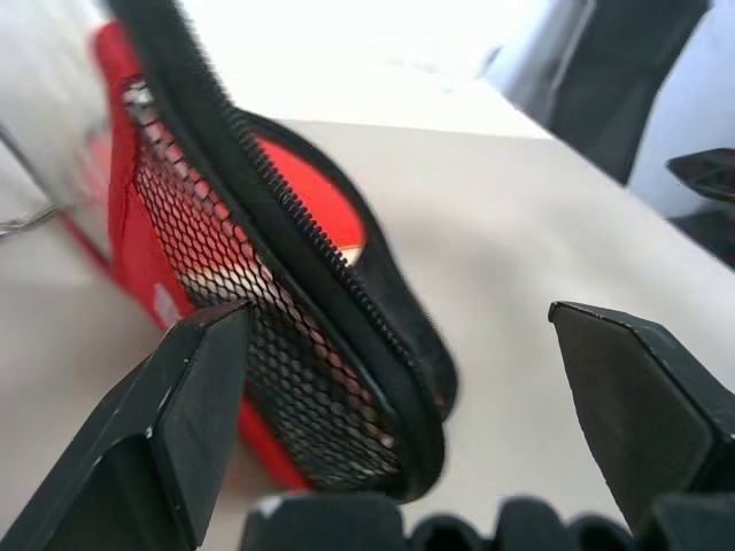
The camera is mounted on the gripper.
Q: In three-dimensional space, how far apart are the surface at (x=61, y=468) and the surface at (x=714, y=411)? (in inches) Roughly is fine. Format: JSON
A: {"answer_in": 3}
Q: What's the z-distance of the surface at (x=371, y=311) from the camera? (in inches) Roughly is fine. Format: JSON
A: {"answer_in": 4}
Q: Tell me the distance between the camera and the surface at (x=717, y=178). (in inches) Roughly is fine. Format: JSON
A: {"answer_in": 8}
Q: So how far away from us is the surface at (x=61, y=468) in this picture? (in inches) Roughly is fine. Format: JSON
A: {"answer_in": 2}
